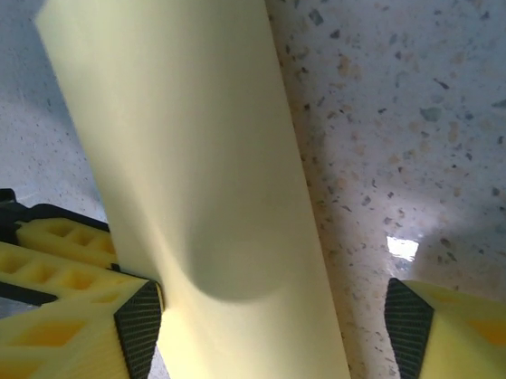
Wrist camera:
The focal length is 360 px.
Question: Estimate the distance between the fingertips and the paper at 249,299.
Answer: 10 millimetres

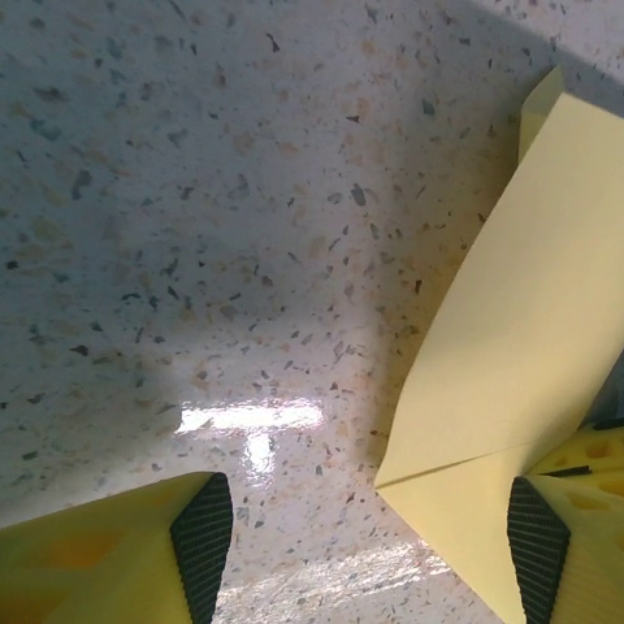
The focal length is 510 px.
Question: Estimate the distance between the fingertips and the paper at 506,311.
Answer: 66 millimetres

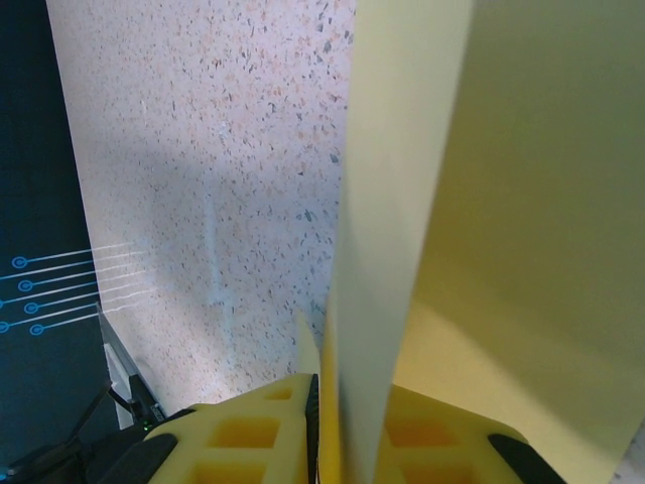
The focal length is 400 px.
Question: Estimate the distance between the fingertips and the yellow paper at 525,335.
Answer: 47 millimetres

